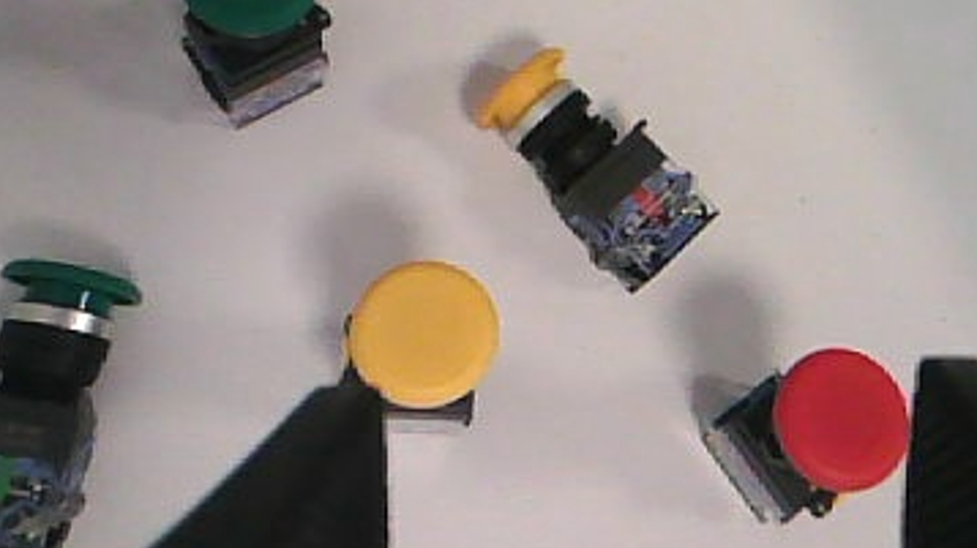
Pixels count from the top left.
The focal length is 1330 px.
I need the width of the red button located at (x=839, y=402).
0.038 meters or so.

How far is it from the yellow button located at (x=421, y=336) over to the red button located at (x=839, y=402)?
Close to 0.113 meters.

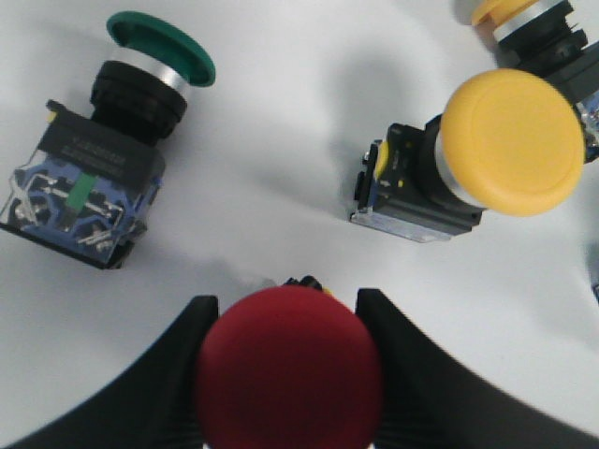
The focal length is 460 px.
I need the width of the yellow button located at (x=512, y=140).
0.038 meters or so.

